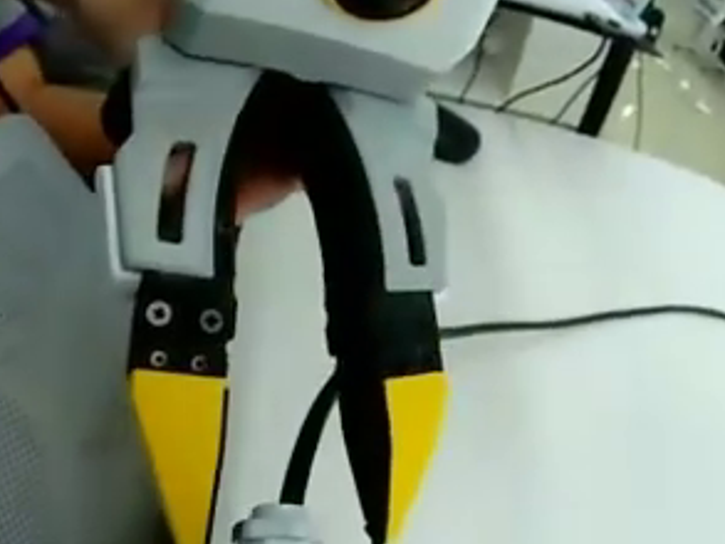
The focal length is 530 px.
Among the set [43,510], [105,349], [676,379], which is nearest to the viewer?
[43,510]

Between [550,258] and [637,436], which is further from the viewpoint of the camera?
[550,258]

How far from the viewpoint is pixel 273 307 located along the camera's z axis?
12.77 inches

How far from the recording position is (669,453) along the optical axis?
1.012 ft

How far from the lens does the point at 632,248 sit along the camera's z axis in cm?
43.8

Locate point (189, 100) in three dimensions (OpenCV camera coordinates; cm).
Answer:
(-4.1, -4.4, 12.2)

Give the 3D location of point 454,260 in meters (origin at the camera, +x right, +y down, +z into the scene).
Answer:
(0.067, -0.009, 0.379)

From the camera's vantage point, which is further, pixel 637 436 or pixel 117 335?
pixel 637 436

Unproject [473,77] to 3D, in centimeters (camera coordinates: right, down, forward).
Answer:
(47.6, -79.0, 201.1)

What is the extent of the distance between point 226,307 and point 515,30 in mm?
2044

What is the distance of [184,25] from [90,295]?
18.6 cm

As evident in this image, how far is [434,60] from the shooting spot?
0.424ft

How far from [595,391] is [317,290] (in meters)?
0.202

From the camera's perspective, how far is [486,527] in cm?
25.7

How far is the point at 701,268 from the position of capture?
17.68 inches

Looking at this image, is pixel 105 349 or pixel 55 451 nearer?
pixel 55 451

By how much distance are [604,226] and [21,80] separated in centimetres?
55.0

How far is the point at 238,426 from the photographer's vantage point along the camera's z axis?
270 mm

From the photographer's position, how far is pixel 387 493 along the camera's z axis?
13.0cm

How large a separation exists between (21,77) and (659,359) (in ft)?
1.946

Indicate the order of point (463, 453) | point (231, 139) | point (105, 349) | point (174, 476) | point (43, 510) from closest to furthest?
point (174, 476), point (231, 139), point (43, 510), point (105, 349), point (463, 453)

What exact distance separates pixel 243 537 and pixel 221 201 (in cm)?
8.1

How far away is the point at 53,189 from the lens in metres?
0.227
